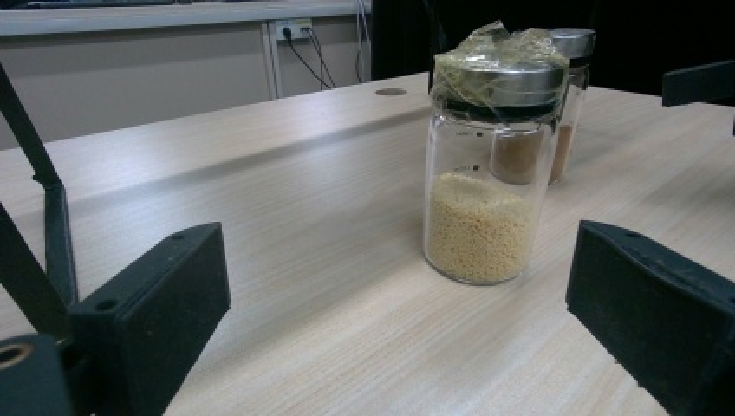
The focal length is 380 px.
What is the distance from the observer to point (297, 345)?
16.4cm

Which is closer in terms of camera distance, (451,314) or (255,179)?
(451,314)

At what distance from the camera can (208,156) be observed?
1.189ft

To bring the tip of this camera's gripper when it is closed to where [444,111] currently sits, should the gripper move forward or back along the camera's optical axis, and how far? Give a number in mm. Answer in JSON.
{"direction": "forward", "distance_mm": 52}

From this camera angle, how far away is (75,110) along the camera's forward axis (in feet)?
4.352

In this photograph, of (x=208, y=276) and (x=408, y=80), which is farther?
(x=408, y=80)

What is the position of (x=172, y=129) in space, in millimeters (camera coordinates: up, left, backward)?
(93, 229, -443)

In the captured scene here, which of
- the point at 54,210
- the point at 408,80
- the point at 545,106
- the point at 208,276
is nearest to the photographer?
the point at 208,276

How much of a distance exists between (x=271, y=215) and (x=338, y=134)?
17.8 centimetres

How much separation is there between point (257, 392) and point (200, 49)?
1.612m

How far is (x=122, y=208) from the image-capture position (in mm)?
275

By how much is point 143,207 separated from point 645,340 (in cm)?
30.3

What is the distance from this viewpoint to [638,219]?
247mm

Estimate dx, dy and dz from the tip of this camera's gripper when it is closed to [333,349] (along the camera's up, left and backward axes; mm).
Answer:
(-54, 24, -49)

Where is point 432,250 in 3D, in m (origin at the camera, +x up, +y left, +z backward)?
(-0.023, -0.036, -0.203)

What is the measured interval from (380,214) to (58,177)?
26.5 centimetres

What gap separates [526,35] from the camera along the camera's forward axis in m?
0.163

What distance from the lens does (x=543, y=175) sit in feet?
0.561

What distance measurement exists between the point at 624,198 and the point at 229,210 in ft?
0.943

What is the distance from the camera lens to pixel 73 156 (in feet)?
1.221

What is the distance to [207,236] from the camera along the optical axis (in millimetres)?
74

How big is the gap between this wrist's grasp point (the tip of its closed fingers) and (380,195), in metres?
0.174

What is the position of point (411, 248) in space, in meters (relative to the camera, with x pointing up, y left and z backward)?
(-0.025, -0.028, -0.224)

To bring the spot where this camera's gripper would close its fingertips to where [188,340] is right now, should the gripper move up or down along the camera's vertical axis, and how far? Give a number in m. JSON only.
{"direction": "down", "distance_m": 0.018}

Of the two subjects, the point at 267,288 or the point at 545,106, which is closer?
the point at 545,106

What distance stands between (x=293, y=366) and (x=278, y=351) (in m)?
0.011

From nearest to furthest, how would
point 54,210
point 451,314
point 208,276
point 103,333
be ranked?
point 103,333 → point 208,276 → point 451,314 → point 54,210
